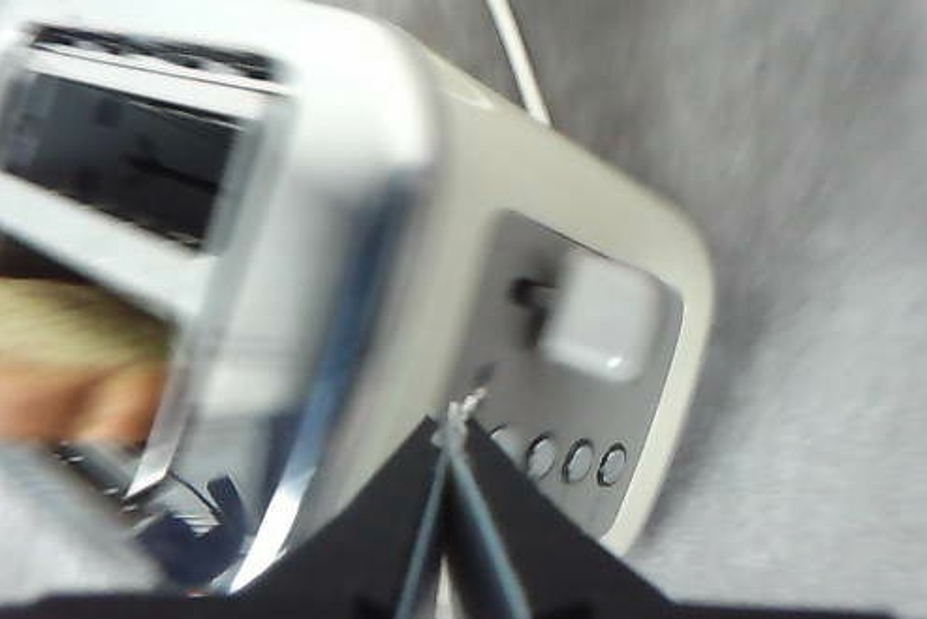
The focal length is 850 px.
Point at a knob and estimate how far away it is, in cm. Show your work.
Location: (600, 318)
Endpoints: (586, 373), (622, 266)
Span in the image = √((622 − 586)² + (373 − 266)²) = 113 px
Physical span ≈ 2.6 cm
Distance = focal length × physical span / span in the image = 850 × 2.6 / 113 = 19.6 cm
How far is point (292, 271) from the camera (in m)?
0.190
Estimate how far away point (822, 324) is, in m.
0.295
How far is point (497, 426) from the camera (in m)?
0.215
